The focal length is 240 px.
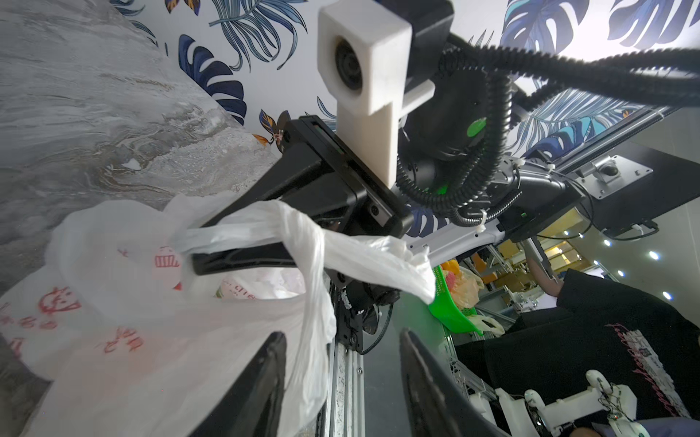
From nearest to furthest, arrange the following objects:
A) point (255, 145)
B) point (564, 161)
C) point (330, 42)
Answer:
point (330, 42) → point (255, 145) → point (564, 161)

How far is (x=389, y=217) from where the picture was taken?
153mm

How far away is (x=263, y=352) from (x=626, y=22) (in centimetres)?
86.2

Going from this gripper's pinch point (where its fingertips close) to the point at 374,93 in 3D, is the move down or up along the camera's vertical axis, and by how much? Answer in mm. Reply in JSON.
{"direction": "up", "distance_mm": 93}

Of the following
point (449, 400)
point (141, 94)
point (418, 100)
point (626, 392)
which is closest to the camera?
point (449, 400)

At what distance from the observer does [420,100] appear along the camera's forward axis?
120 millimetres

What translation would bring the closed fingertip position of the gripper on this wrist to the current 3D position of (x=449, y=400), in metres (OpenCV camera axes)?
(0.026, -0.005, -0.034)

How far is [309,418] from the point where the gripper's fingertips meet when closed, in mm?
35

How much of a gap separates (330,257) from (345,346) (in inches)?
16.73

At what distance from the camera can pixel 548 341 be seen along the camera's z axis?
1.001 meters

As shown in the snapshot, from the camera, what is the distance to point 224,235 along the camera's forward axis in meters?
0.113

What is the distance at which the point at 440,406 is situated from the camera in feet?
0.199

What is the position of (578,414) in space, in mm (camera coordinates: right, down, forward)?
(723, 604, 759)

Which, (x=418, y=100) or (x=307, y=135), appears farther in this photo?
(x=307, y=135)

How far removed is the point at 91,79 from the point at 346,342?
0.579 m

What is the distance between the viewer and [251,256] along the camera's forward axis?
13.8 cm

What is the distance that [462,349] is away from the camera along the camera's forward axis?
1.049 meters

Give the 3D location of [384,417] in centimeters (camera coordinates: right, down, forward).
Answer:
(7.4, 36.4, 45.1)

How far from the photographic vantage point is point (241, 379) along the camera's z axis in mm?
70

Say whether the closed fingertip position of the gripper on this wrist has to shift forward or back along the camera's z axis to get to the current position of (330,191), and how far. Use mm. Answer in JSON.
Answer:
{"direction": "forward", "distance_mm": 49}

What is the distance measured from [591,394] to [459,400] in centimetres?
115.4

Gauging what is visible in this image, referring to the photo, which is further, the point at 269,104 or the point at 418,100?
the point at 269,104

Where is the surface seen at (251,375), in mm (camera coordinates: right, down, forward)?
(-27, 46, 71)

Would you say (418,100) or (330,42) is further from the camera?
(418,100)

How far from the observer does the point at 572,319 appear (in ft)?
3.401

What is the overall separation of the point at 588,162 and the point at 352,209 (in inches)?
32.25

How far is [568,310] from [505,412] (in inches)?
22.40
